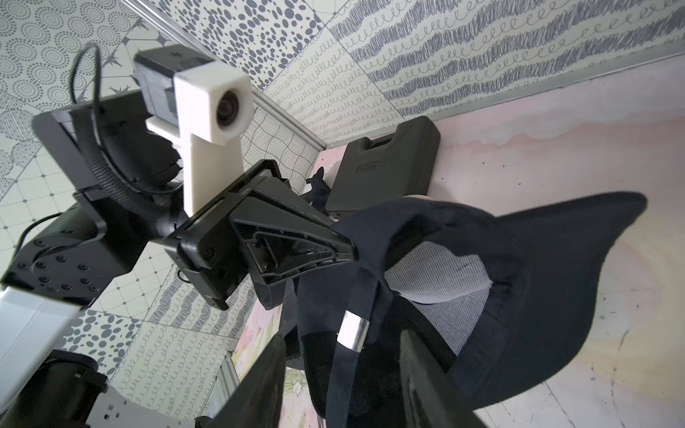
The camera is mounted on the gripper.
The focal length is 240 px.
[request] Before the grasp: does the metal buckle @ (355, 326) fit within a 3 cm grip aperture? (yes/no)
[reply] yes
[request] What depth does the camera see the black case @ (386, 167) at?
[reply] 46.1 cm
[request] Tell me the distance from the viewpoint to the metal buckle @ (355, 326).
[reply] 15.3 cm
